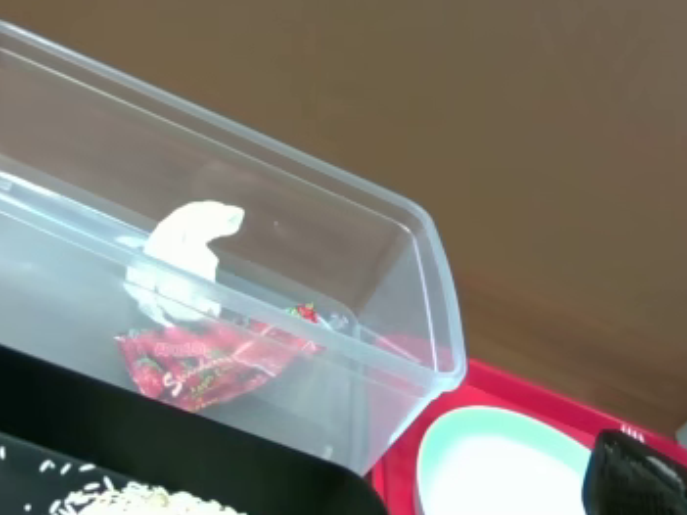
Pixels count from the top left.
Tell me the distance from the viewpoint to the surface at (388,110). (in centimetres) The camera is 58.5 cm from the surface at (388,110).
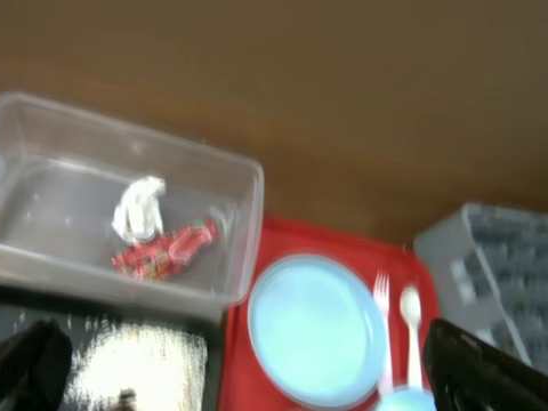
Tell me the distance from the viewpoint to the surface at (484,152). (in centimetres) The camera is 68.8 cm from the surface at (484,152).
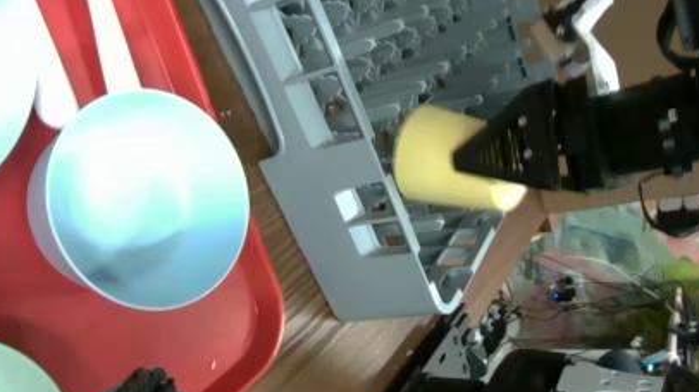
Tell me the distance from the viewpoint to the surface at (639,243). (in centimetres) The camera is 249.8 cm from the surface at (639,243).
